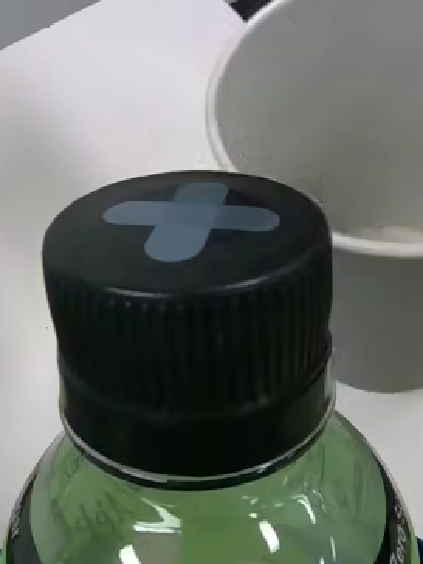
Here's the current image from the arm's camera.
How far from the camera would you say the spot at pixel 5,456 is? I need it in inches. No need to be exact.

20

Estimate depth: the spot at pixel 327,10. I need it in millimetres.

379

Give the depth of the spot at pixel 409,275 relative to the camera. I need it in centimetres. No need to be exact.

28

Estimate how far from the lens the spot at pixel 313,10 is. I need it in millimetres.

375

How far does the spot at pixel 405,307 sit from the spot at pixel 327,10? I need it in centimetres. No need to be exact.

19

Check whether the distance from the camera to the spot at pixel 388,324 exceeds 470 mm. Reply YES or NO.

NO

